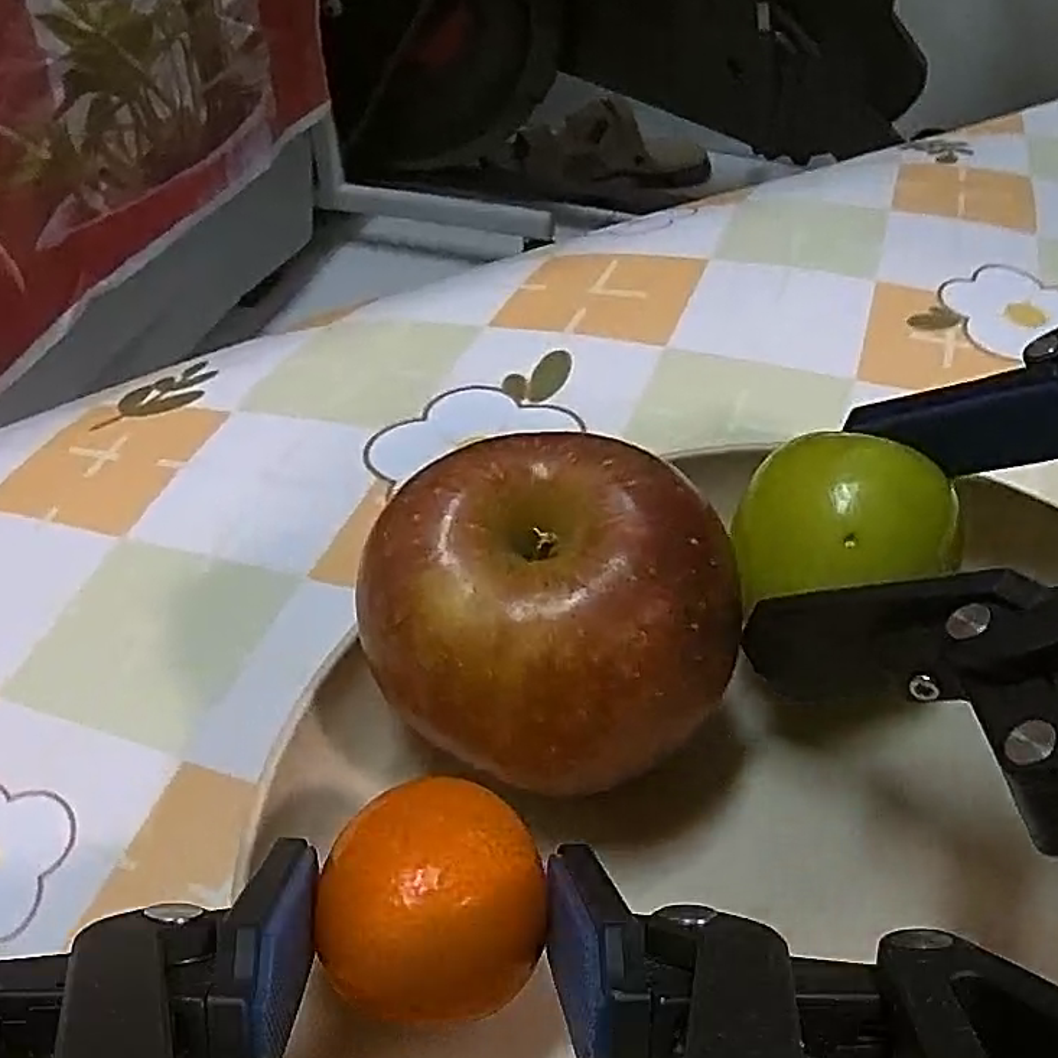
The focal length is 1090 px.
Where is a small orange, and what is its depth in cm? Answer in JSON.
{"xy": [427, 923], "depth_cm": 14.0}
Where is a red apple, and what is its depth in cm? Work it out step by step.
Pixel: (547, 583)
Endpoints: (357, 614), (741, 614)
Apparent span = 741 - 357 = 384 px
Real span ≈ 6.4 cm
Distance from the camera = focal length × real span / apparent span = 1090 × 6.4 / 384 = 18.2 cm
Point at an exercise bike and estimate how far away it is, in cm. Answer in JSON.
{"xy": [772, 36], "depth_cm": 91.8}
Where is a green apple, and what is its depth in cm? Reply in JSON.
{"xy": [836, 505], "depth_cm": 18.6}
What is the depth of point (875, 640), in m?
0.162
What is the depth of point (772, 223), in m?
0.345
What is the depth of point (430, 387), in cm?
30.2
